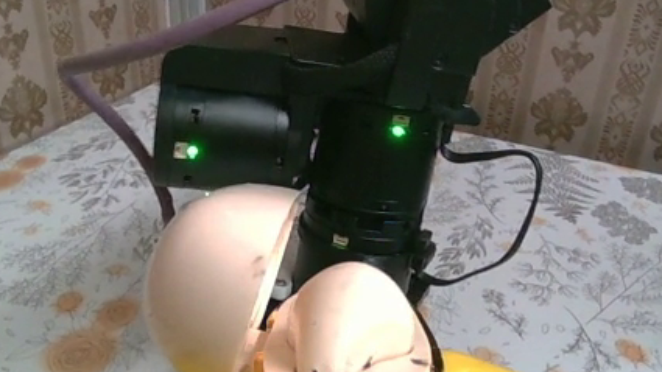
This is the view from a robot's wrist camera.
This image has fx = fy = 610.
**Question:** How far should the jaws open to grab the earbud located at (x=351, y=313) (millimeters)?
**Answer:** Approximately 14 mm.

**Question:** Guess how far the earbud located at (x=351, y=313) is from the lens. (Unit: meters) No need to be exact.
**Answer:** Approximately 0.07 m.

